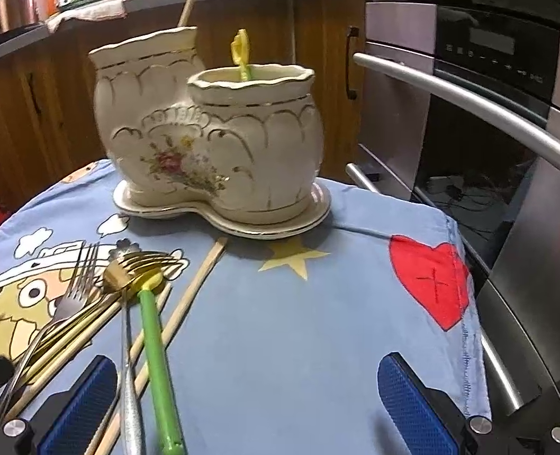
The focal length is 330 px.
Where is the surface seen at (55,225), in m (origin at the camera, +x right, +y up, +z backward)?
(-0.219, 0.009, -0.266)

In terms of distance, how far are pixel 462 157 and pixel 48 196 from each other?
48.9cm

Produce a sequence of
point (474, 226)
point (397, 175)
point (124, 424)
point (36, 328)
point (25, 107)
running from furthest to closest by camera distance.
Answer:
point (25, 107)
point (397, 175)
point (474, 226)
point (36, 328)
point (124, 424)

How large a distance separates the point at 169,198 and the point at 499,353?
1.242 feet

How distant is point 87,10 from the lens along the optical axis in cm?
65.6

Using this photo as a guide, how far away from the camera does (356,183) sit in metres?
0.566

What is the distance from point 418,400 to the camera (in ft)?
0.262

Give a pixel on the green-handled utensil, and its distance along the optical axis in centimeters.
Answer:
[159, 362], 14.7 centimeters

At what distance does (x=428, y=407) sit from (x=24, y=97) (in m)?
1.191

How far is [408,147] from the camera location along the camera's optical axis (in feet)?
1.526

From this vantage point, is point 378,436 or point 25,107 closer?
point 378,436

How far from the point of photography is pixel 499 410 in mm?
233

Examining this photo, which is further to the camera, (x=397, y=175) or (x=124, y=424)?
(x=397, y=175)

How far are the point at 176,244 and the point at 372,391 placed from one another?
173 millimetres

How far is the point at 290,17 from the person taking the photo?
85.8 centimetres

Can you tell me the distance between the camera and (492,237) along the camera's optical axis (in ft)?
1.060

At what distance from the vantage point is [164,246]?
238 millimetres

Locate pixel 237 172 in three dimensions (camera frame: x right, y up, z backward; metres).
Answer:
(-0.024, 0.033, -0.191)

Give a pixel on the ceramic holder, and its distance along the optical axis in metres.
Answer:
[217, 134], 0.182 metres
